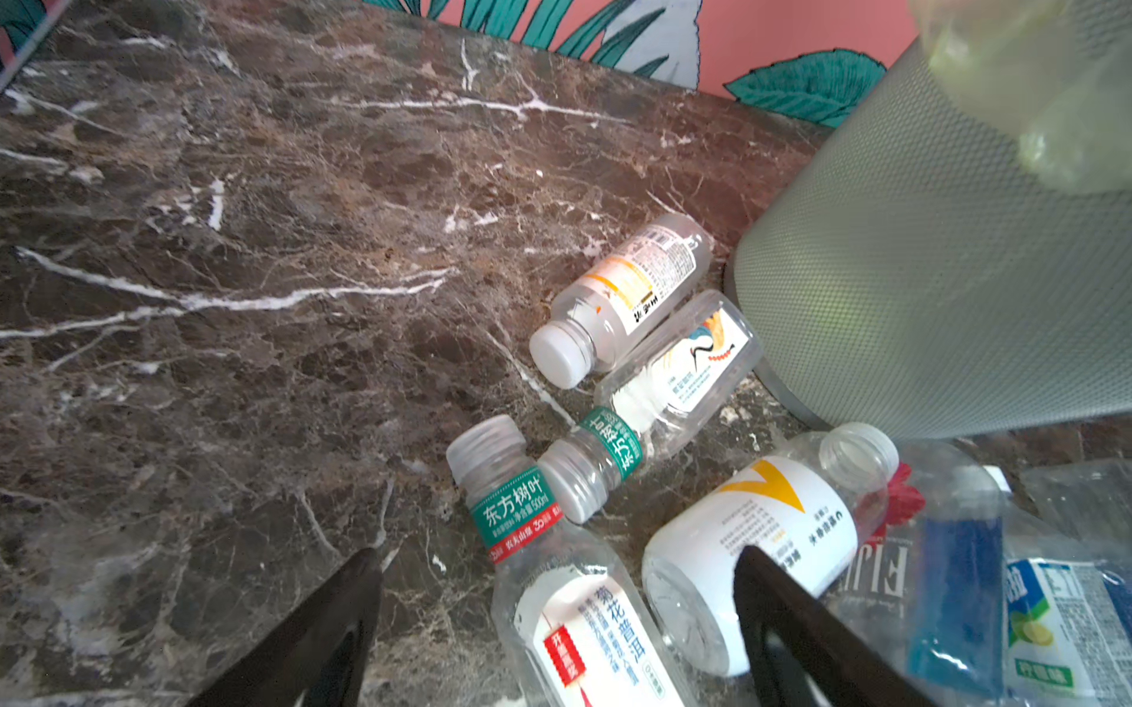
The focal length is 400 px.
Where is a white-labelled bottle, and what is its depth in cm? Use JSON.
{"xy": [622, 298], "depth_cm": 24.6}
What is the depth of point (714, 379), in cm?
23.9
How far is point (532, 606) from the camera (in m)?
0.168
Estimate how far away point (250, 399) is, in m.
0.222
